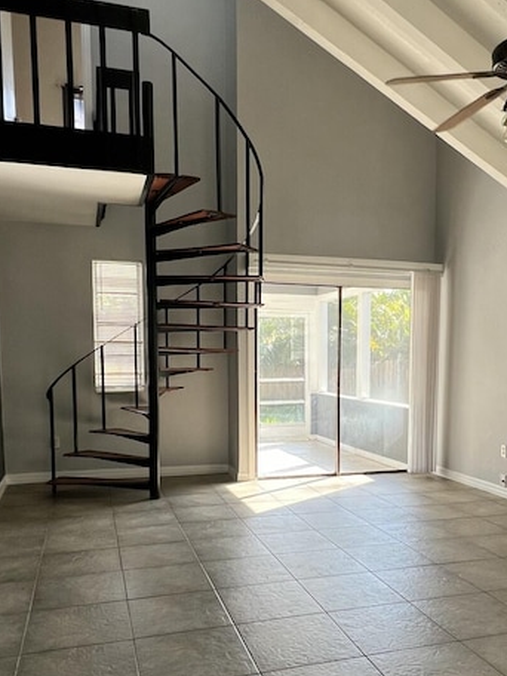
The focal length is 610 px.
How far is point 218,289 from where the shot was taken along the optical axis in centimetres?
660

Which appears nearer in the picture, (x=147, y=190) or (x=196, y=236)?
(x=147, y=190)

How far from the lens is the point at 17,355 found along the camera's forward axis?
20.4ft

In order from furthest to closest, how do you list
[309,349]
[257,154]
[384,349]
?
[309,349] → [384,349] → [257,154]

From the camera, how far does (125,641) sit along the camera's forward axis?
2.66 meters

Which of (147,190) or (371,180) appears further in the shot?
(371,180)

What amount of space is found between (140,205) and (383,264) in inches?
99.4

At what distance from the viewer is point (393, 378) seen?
24.0 ft

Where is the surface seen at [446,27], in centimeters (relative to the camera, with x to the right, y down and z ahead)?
(130, -202, 430)

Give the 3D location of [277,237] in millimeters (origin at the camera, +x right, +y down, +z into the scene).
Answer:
(262, -957, 6302)

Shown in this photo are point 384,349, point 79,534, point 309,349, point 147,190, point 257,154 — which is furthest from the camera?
point 309,349

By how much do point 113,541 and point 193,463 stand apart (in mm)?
2427

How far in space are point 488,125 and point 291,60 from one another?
7.29 feet

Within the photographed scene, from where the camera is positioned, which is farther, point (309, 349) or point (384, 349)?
point (309, 349)

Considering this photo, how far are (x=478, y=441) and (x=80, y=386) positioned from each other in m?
4.06

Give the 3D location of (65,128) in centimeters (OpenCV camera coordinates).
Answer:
(-127, -139, 454)

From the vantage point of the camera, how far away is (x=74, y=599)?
3158mm

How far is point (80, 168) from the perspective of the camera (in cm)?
454

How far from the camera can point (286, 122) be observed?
642cm

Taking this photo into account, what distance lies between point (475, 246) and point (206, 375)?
306 cm

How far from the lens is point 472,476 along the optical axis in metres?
5.97

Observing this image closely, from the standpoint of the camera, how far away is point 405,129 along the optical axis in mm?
6750

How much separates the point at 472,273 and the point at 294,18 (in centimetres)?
282
